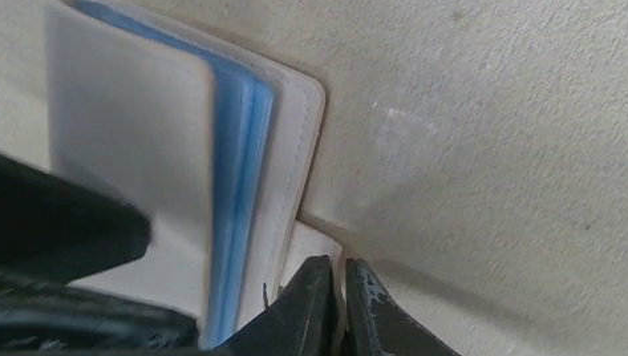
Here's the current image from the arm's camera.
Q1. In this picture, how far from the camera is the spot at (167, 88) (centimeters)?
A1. 15.3 centimeters.

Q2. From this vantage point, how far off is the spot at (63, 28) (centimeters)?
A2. 16.7 centimeters.

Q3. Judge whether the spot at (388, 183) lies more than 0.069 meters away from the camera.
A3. Yes.

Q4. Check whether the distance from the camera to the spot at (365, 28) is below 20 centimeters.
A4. Yes.

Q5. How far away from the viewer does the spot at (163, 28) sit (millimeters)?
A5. 163 millimeters.

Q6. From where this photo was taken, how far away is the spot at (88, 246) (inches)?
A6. 5.8 inches.

